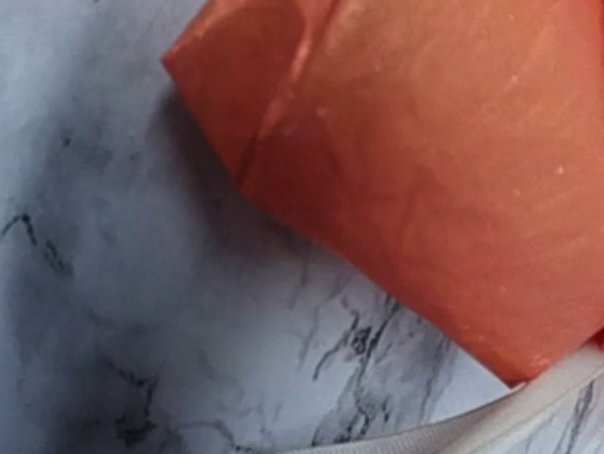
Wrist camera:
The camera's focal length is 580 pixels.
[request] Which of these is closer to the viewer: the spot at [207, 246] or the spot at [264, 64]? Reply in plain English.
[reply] The spot at [264, 64].
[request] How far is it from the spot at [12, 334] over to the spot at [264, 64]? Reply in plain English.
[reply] ~4.8 cm
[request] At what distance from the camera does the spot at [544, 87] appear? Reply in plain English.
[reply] Around 6.6 cm.
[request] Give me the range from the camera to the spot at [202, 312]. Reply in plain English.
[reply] That's 8.6 cm.
